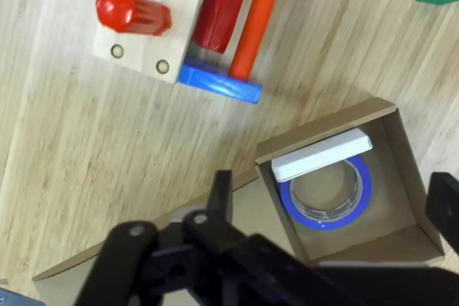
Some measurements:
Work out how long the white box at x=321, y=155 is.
9.2 cm
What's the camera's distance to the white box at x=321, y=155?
32.9 cm
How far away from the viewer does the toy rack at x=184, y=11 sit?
27.8 cm
